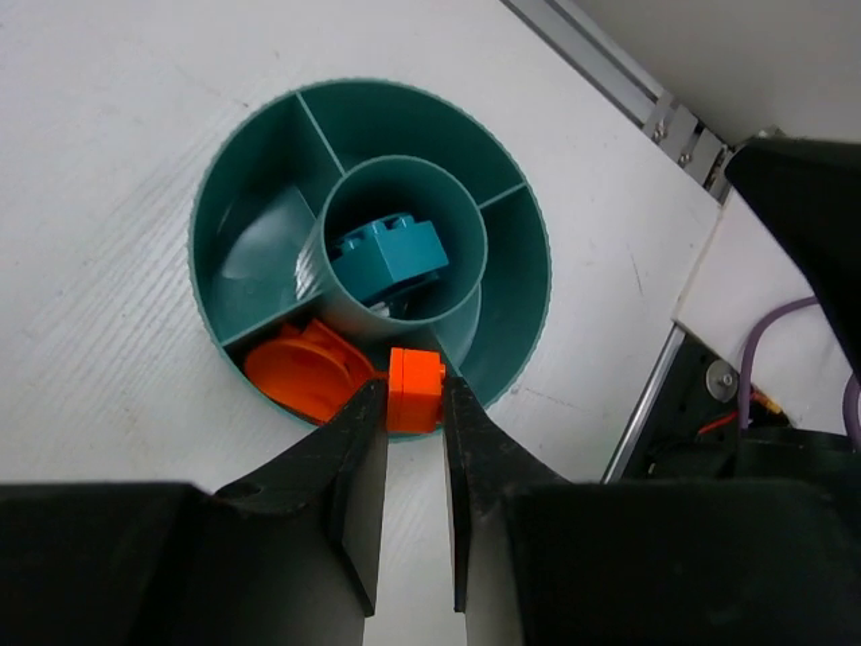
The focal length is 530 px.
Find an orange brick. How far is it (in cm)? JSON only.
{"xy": [415, 388], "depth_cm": 13.0}
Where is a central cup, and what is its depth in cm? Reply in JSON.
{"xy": [464, 228], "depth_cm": 20.6}
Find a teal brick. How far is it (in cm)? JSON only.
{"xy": [390, 257], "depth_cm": 19.0}
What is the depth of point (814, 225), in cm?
10.1
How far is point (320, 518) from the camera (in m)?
0.060
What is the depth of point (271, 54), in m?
0.298
